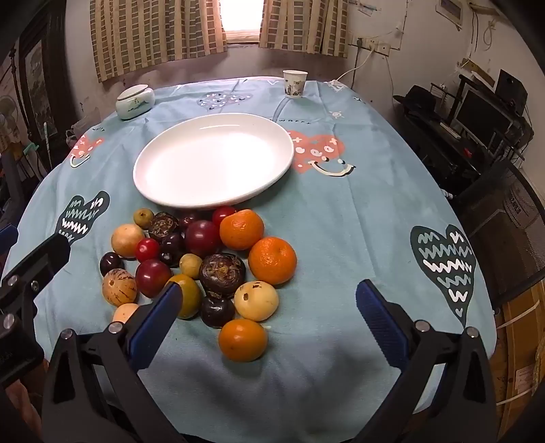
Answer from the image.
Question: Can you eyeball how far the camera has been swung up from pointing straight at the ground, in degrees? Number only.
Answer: 38

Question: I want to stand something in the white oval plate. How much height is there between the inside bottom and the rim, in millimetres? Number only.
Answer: 29

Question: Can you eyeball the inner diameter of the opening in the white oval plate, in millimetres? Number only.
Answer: 245

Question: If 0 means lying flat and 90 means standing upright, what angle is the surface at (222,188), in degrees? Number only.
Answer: 1

